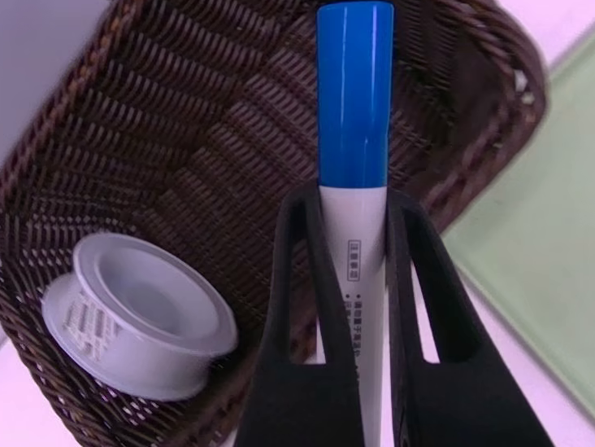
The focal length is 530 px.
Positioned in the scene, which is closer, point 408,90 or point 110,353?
point 110,353

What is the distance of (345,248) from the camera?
122mm

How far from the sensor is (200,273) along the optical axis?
37.1 centimetres

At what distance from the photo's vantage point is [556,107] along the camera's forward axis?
0.277 metres

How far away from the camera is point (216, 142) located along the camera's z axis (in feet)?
1.213

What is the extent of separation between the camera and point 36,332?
0.311m

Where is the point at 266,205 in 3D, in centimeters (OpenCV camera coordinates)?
(-2.0, -1.2, 35.0)

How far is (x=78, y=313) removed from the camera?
0.275 m

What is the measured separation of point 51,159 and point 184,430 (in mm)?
172

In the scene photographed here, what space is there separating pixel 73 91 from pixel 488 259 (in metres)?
0.247

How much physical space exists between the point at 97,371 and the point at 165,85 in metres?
0.168

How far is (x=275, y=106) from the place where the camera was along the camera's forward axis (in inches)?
13.73

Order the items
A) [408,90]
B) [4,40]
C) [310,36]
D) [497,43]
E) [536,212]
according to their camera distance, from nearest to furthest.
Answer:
[497,43], [4,40], [536,212], [408,90], [310,36]

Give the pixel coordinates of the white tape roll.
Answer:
[141,317]

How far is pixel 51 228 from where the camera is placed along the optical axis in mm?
349

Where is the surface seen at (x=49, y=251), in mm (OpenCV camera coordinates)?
(-163, 18, 348)

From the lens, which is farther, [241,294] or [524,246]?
[241,294]

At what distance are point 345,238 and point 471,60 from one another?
0.138 meters
